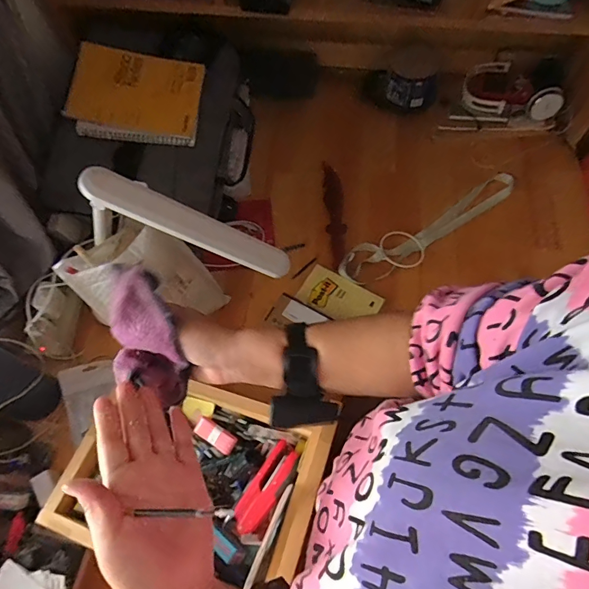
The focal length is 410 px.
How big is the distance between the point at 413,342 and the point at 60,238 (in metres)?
0.66

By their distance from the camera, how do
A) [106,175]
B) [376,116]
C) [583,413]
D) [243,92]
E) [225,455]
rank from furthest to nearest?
[376,116] → [243,92] → [225,455] → [106,175] → [583,413]

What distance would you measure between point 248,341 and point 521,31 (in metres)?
0.69

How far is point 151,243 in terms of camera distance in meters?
0.61

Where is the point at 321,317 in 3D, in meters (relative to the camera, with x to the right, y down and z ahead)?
(0.051, 0.043, 0.751)

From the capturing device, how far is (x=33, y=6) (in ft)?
2.21

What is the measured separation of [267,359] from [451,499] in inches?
9.48

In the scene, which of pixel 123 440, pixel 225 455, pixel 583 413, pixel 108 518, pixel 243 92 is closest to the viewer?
pixel 583 413

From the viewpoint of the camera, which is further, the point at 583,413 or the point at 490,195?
the point at 490,195

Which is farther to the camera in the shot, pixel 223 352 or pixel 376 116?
pixel 376 116

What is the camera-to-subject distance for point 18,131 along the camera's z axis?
66.5 centimetres

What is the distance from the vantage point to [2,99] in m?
0.62

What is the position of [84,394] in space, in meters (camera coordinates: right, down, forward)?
(-0.357, 0.171, 0.692)

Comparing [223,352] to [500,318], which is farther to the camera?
[223,352]

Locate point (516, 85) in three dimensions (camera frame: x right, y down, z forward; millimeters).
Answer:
(507, -476, 925)

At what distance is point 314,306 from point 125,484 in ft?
1.68

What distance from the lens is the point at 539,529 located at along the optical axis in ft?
0.56

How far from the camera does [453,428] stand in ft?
0.75

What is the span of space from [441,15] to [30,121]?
70.8 centimetres

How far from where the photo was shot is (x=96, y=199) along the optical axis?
1.573ft

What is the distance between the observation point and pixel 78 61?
74.8cm

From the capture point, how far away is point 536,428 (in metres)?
0.20
